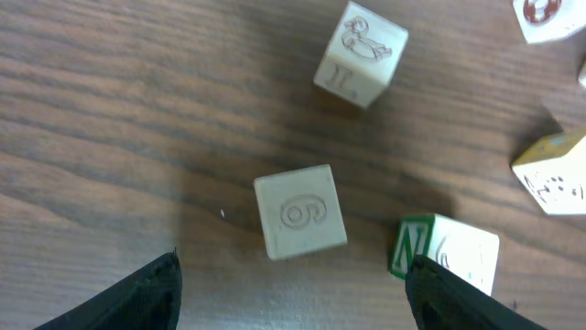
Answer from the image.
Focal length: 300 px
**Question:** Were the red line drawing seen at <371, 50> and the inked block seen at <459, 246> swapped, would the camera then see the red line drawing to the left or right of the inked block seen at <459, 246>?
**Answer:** right

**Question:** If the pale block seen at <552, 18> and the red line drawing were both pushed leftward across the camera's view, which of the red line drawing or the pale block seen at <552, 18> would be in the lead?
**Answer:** the red line drawing

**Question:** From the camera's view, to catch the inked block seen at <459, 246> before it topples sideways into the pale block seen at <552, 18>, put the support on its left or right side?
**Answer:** right

